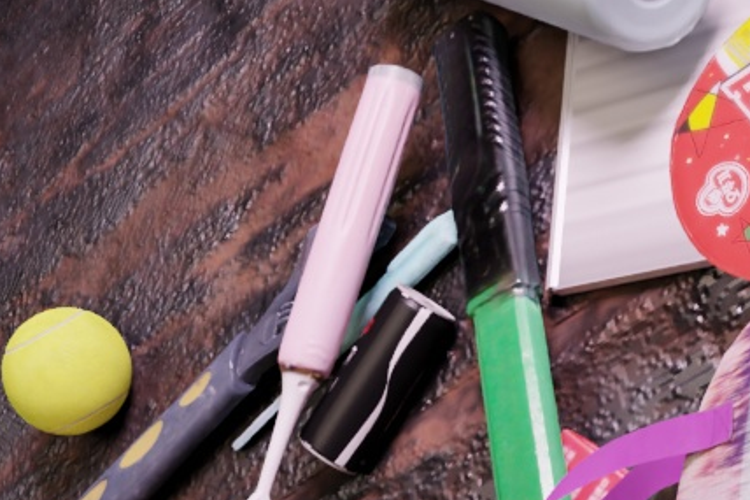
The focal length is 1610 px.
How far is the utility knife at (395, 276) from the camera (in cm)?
73.3
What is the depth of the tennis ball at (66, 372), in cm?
82.4
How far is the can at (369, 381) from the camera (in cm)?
69.4
